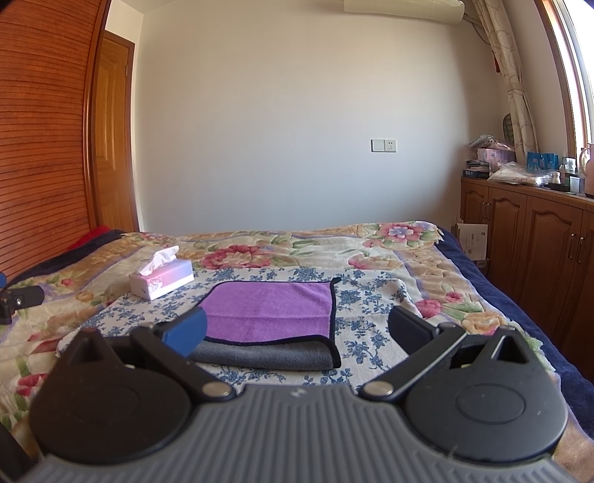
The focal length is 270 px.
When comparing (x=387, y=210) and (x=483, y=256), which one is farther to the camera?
(x=387, y=210)

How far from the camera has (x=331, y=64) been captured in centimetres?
153.0

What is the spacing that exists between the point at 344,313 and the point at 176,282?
40.3 cm

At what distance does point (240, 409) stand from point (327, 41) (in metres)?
2.007

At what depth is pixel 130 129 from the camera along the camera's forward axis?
5.610ft

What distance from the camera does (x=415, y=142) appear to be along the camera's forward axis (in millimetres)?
1606

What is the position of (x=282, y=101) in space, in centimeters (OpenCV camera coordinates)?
(-10.8, -93.0, 163.0)

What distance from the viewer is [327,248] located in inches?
36.93

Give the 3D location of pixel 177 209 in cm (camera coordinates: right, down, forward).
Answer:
(-90.6, -25.2, 190.7)

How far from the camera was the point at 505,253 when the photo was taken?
1131 millimetres

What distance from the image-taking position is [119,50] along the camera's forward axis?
1.389 m

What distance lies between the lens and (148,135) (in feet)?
5.799

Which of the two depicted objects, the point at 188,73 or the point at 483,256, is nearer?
the point at 483,256

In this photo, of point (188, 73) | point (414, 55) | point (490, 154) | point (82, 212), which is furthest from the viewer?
point (188, 73)

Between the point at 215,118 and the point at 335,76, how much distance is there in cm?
86.0

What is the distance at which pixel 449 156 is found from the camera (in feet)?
5.226

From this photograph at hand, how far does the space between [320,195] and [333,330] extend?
56.28 inches

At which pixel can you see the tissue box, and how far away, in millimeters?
(162, 279), 576 millimeters
